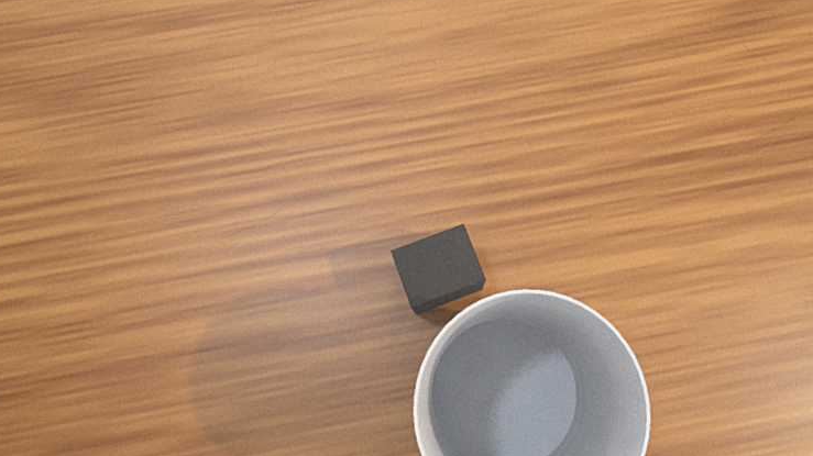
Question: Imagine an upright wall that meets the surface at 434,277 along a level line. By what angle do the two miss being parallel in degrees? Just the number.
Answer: 90

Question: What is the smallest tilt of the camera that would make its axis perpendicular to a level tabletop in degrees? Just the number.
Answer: 13

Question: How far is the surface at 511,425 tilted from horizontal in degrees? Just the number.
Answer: 0

